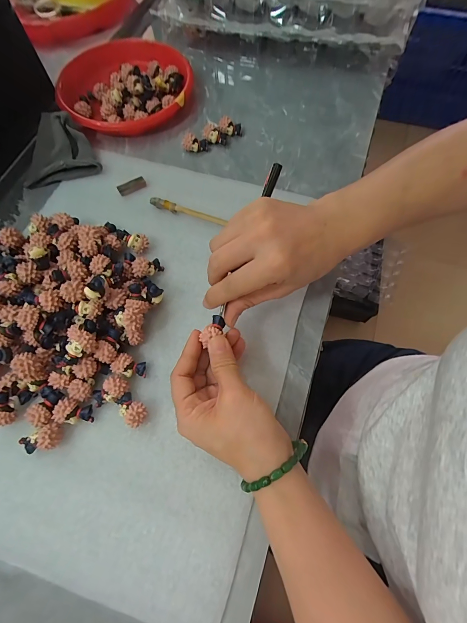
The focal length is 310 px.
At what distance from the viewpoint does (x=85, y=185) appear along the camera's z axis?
375mm

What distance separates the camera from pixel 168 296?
31.6 centimetres

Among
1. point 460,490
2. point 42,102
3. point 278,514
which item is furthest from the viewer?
point 42,102

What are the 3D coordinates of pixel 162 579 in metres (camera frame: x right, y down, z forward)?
(-0.052, 0.194, 0.228)

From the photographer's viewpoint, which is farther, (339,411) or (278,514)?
(339,411)

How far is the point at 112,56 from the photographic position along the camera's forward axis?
0.457 meters

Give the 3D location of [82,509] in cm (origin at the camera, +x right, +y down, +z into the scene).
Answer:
(-11.8, 15.5, 24.5)

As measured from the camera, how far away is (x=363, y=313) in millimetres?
1053

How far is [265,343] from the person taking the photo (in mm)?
297

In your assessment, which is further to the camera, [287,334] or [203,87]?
[203,87]

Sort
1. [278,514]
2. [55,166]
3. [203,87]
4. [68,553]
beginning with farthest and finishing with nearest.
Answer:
1. [203,87]
2. [55,166]
3. [68,553]
4. [278,514]

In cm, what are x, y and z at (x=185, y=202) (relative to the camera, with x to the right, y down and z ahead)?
(-5.6, -12.6, 36.4)

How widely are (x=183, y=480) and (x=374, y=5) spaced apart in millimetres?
582

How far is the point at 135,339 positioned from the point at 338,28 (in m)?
0.480

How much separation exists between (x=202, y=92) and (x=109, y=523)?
0.582 m

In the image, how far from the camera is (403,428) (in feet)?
0.895

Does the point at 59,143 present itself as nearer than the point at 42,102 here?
Yes

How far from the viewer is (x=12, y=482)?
0.253m

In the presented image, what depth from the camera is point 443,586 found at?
164 mm

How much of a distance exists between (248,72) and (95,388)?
49.9 cm

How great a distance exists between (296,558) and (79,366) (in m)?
0.211

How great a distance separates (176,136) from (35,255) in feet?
0.803

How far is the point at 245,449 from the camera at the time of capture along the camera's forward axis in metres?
0.210
